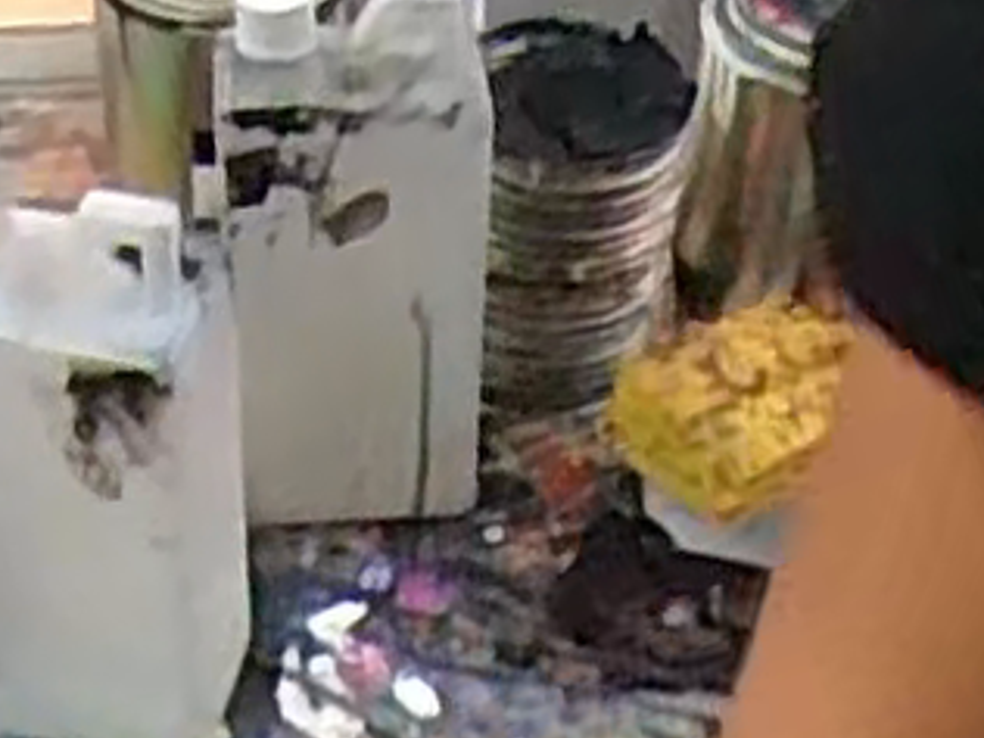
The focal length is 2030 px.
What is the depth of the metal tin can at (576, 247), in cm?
84.0
